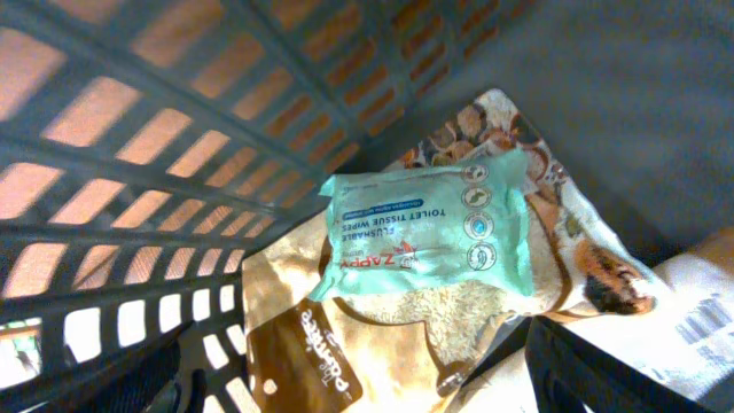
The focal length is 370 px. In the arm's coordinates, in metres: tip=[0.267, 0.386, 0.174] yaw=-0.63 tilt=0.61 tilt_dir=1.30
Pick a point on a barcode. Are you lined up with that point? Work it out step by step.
Barcode: at (707, 319)
Where the gripper would land if lowered vertically: (412, 292)
Error right in the image ~ 0.134 m
Error up in the image ~ -0.007 m
Image right, in the arm's axes = (cos(yaw), sin(yaw)) = (cos(-0.63), sin(-0.63)) = (0.808, -0.589)
Image up, in the arm's axes = (-sin(yaw), cos(yaw)) = (0.589, 0.808)
Move = error right * image right + error up * image up = 0.134 * (0.808, -0.589) + (-0.007) * (0.589, 0.808) = (0.104, -0.085) m
Goal = tip + move = (0.267, 0.386) + (0.104, -0.085) = (0.371, 0.301) m
Length of the move = sqrt(0.104**2 + (-0.085)**2) = 0.134 m
Lined up (within 0.02 m)? 0.134 >= 0.02, so no
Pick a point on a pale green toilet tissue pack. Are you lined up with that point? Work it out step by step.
Pale green toilet tissue pack: at (427, 224)
Where the gripper would land if lowered vertically: (412, 292)
Error right in the image ~ 0.008 m
Error up in the image ~ 0.036 m
Image right, in the arm's axes = (cos(yaw), sin(yaw)) = (cos(-0.63), sin(-0.63)) = (0.808, -0.589)
Image up, in the arm's axes = (-sin(yaw), cos(yaw)) = (0.589, 0.808)
Move = error right * image right + error up * image up = 0.008 * (0.808, -0.589) + 0.036 * (0.589, 0.808) = (0.028, 0.024) m
Goal = tip + move = (0.267, 0.386) + (0.028, 0.024) = (0.295, 0.410) m
Length of the move = sqrt(0.028**2 + 0.024**2) = 0.037 m
Lined up (within 0.02 m)? 0.037 >= 0.02, so no
